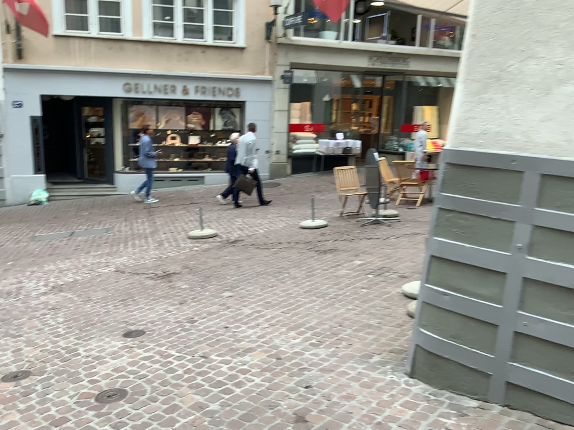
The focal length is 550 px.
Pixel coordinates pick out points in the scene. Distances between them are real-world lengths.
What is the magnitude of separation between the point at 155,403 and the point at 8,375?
1.35m

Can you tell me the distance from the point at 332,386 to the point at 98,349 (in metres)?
1.94

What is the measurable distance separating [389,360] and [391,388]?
47 centimetres

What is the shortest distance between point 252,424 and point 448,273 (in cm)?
138

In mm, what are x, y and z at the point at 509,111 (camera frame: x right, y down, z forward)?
(1152, -537, 2879)

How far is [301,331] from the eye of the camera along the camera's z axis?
446 centimetres

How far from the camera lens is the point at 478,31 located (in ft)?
9.81

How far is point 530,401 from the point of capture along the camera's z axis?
2815 millimetres

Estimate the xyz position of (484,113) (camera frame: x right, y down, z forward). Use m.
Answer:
(1.06, -0.54, 2.98)

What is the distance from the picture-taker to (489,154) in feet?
9.62

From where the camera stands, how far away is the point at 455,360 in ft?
10.1

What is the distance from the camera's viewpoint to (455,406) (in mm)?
3026

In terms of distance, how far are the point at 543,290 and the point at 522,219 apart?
1.21 feet

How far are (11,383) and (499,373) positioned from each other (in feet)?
10.4

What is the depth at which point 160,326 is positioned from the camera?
473 centimetres

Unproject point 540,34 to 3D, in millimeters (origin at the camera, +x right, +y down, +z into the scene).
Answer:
(1255, -896, 2764)

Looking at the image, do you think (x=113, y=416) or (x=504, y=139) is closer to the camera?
(x=504, y=139)

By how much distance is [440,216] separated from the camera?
10.4 ft

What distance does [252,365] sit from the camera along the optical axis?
3.80m
